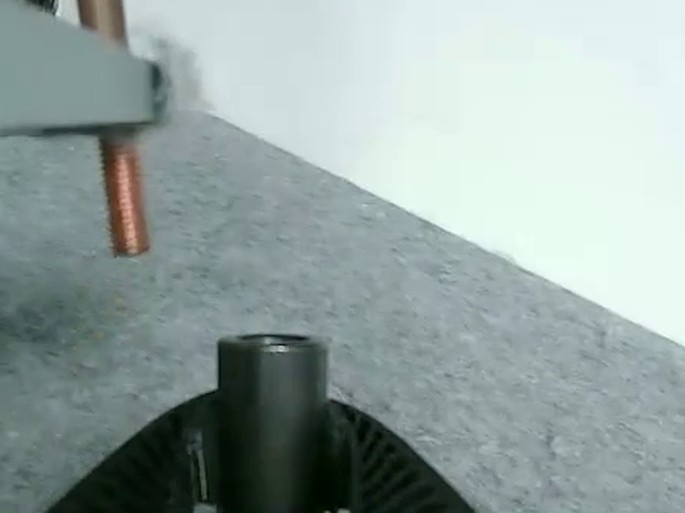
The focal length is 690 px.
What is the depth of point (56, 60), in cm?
11.3
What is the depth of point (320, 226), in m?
0.474
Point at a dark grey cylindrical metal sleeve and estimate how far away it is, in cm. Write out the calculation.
Pixel: (274, 412)
Edge pixels: (218, 450), (324, 450)
Size in pixels = 324 - 218 = 106 px
Actual size: about 1.8 cm
Depth = focal length * actual size / size in pixels = 690 * 1.8 / 106 = 11.7 cm
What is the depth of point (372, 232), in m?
0.483
